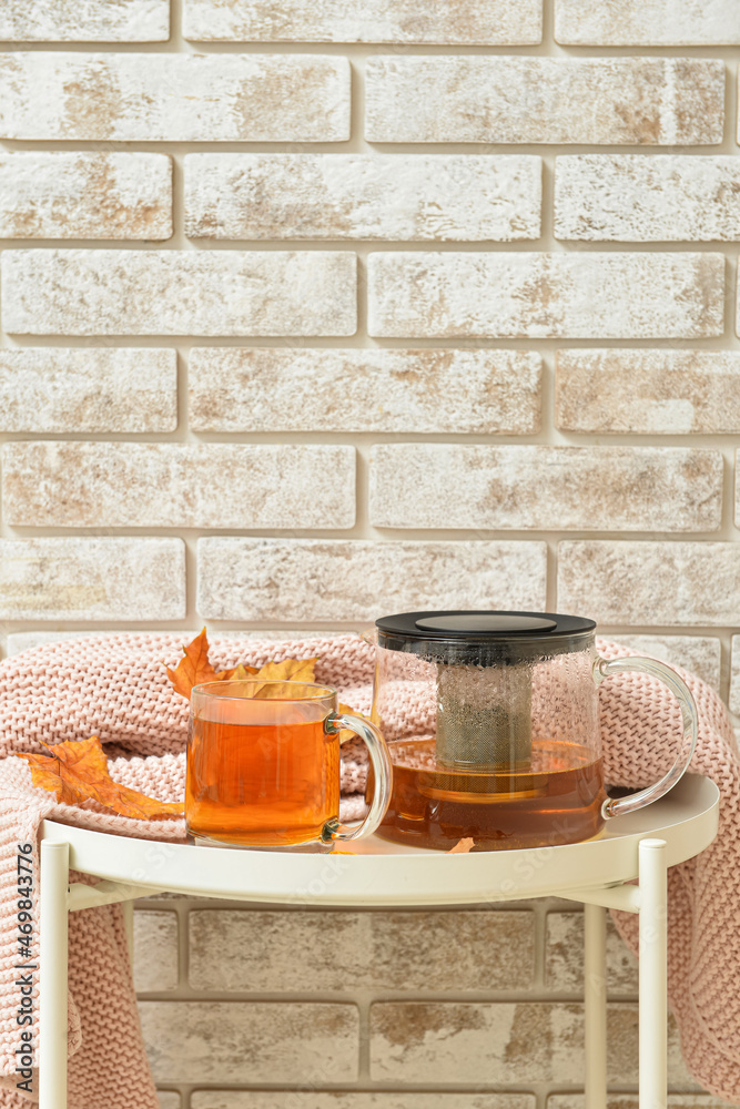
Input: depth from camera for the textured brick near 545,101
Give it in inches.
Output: About 47.0 inches
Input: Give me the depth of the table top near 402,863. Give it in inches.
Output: About 33.4 inches
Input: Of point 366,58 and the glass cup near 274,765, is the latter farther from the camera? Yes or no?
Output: No
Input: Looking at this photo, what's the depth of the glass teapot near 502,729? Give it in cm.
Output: About 92.1 centimeters
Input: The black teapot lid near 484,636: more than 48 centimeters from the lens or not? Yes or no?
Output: Yes
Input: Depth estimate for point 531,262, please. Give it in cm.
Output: About 119.9 centimeters
